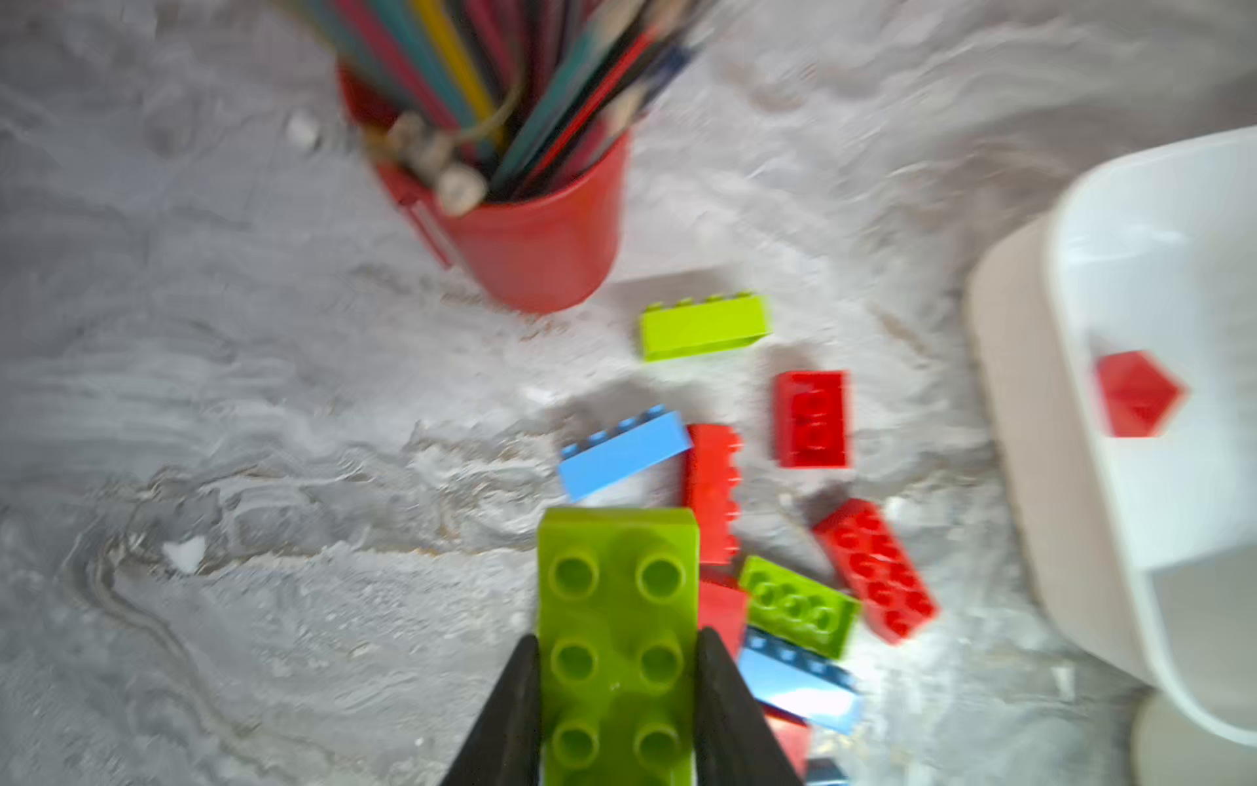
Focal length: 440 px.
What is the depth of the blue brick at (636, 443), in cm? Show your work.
True span ~ 6.5 cm
Endpoints: (560, 479), (682, 422)
Span in the image = sqrt((682 - 560)**2 + (479 - 422)**2) = 135 px
Distance from the camera = focal length * true span / span in the image = 440 * 6.5 / 135 = 21.2 cm
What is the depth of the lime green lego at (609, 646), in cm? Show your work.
True span ~ 3.0 cm
Endpoints: (540, 646), (694, 646)
Span in the image = 694 - 540 = 154 px
Distance from the camera = focal length * true span / span in the image = 440 * 3.0 / 154 = 8.6 cm
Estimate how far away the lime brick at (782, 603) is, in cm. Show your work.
True span ~ 6.2 cm
Endpoints: (739, 584), (849, 632)
Span in the image = sqrt((849 - 739)**2 + (632 - 584)**2) = 120 px
Distance from the camera = focal length * true span / span in the image = 440 * 6.2 / 120 = 22.7 cm
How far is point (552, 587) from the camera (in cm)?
8.2
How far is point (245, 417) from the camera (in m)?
0.238
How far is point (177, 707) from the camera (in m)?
0.226
